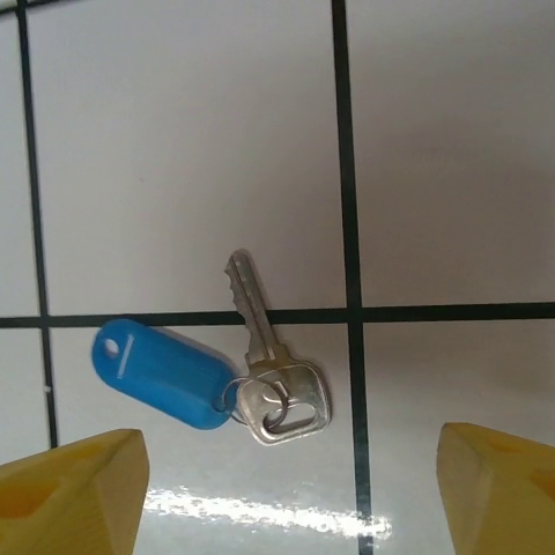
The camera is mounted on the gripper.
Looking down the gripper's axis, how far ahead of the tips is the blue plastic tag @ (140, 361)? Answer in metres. Roughly 0.042 m ahead of the tips.
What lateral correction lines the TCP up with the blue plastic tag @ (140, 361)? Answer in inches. 1.7 in to the left, approximately.
